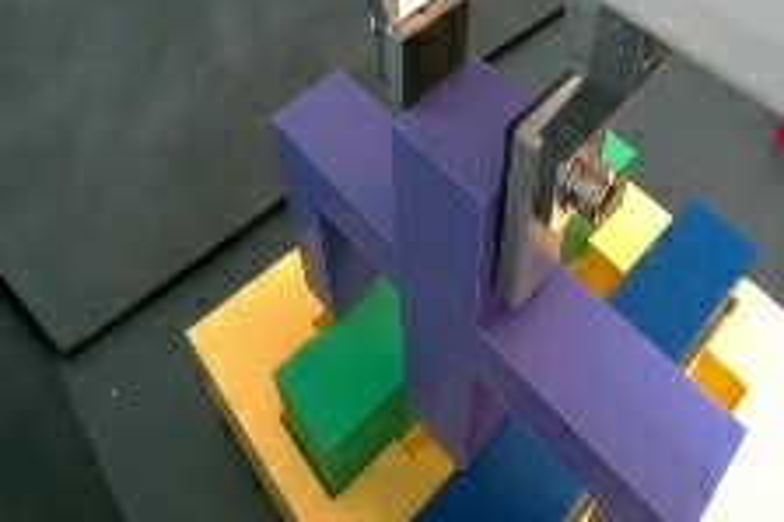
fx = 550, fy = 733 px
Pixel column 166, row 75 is 6.8 centimetres above the table.
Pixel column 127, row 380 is 0.0 centimetres above the table.
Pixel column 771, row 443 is 5.4 centimetres above the table.
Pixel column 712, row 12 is 23.1 centimetres above the table.
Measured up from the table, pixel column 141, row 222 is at 2.9 centimetres.
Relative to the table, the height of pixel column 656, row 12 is 22.8 centimetres.
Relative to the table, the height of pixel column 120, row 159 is 5.1 centimetres.
